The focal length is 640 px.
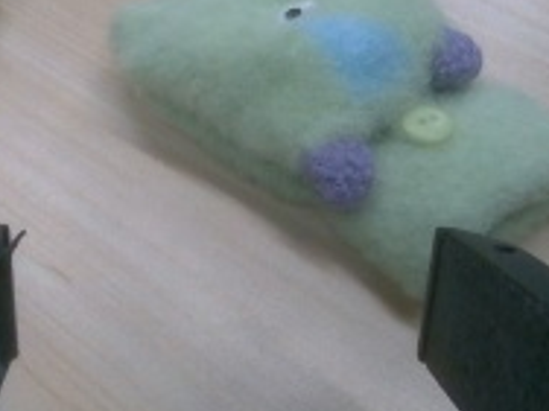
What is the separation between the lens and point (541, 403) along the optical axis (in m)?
0.08

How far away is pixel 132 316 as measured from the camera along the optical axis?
140 mm

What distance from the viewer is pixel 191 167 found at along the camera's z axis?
6.40 inches

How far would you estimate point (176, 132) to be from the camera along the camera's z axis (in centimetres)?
16.8

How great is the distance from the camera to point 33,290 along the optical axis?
14.1cm

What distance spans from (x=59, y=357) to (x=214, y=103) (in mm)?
69

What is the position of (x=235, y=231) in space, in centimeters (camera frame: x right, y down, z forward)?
(-1.0, 0.6, 15.4)

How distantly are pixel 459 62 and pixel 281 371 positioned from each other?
0.268 feet

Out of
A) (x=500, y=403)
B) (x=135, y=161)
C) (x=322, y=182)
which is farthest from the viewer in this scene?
(x=135, y=161)

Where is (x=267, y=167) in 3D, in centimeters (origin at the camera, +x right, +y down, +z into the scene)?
(-0.2, -0.9, 15.2)

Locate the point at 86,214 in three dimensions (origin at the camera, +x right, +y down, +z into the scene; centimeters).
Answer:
(-4.7, 0.2, 15.3)

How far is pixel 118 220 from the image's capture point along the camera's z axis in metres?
0.15

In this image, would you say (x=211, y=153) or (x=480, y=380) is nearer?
(x=480, y=380)

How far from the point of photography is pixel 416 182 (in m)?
0.14

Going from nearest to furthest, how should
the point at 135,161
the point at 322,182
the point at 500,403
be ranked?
1. the point at 500,403
2. the point at 322,182
3. the point at 135,161

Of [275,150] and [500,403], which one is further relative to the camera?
[275,150]

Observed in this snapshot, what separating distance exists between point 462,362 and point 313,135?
66mm

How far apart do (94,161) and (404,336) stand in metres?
0.09

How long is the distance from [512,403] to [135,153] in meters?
0.11

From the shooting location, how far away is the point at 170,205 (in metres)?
0.16

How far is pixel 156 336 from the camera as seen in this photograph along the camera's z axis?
0.453 ft

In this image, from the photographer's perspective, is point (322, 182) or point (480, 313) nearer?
point (480, 313)

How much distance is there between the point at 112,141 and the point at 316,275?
6.4cm
